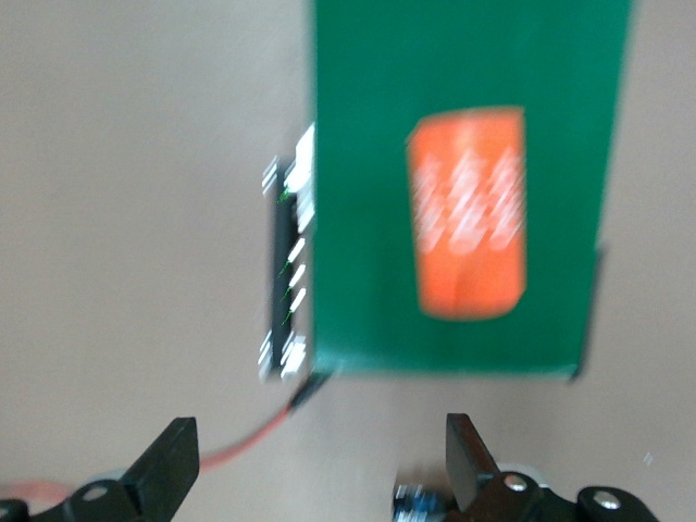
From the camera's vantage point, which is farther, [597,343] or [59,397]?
[59,397]

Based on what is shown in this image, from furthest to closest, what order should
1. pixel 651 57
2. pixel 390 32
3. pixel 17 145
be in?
pixel 17 145 > pixel 651 57 > pixel 390 32

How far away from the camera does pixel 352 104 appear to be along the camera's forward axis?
0.201m

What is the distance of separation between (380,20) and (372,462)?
0.973ft

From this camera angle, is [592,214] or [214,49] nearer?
[592,214]

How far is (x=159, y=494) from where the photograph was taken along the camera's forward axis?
0.393 feet

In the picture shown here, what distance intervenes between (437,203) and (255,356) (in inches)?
7.15

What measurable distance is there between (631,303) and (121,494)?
315 millimetres

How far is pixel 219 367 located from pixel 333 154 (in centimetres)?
18.7

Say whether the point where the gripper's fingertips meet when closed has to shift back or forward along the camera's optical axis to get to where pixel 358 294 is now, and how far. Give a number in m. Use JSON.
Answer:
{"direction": "forward", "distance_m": 0.060}

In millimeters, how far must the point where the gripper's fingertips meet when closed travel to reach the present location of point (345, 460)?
184

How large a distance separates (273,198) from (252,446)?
0.199 metres

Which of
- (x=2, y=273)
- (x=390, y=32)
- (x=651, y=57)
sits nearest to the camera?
(x=390, y=32)

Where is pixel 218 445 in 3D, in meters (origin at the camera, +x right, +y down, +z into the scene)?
(-0.103, 0.139, 0.325)

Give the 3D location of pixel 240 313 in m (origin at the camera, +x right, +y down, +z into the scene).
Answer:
(-0.079, 0.034, 0.300)

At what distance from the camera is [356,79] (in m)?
0.198

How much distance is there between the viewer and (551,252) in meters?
0.213

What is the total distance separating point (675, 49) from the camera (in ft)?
0.831

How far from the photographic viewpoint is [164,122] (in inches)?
10.66

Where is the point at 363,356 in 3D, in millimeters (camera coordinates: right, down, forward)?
(7, 50, 234)

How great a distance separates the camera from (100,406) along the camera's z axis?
32.0cm

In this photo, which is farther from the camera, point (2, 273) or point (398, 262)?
point (2, 273)

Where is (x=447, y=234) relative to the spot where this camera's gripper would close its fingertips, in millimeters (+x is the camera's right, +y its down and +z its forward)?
(56, -77, 36)

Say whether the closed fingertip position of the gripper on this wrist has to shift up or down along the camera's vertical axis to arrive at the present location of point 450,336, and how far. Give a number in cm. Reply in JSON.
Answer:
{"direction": "up", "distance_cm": 2.4}

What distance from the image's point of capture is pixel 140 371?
312 mm

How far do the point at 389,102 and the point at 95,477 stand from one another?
360 millimetres

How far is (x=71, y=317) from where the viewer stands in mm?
303
